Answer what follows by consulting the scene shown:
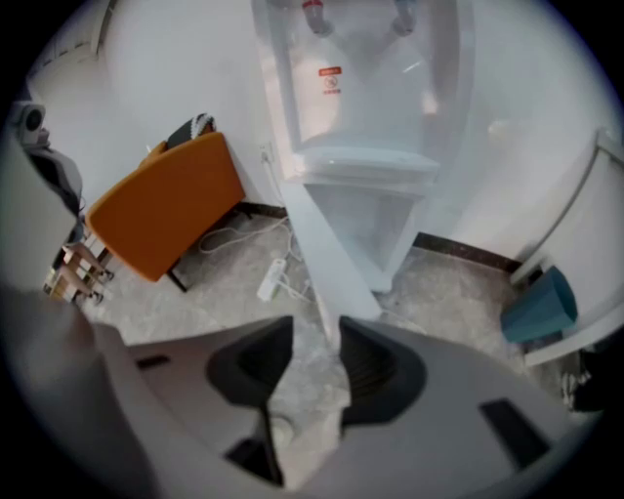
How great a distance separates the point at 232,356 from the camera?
0.167ft

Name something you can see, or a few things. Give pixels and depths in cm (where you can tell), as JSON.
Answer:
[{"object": "orange chair", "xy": [165, 210]}, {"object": "teal bin", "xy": [541, 304]}, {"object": "power strip", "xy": [270, 278], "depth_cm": 57.3}, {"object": "white water dispenser", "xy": [361, 89]}]

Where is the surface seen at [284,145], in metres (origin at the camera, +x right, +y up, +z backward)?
(-0.048, 0.182, -0.222)

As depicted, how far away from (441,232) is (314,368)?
0.709 m

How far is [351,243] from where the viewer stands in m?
0.586

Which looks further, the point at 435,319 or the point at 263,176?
the point at 263,176

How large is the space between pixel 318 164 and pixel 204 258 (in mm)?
831

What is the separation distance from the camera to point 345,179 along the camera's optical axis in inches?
8.93

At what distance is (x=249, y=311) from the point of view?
1.700 ft

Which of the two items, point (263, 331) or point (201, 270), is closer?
point (263, 331)

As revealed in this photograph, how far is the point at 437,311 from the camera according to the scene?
1.402 ft

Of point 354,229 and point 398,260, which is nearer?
point 398,260

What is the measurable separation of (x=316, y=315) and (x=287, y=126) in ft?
1.714

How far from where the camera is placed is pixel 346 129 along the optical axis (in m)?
0.197

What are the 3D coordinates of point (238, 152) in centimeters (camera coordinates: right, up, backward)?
(-36.5, 47.9, -60.7)

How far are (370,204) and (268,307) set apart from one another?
520 mm

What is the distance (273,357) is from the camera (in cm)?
7.9

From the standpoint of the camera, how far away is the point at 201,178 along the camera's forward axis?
0.541 metres
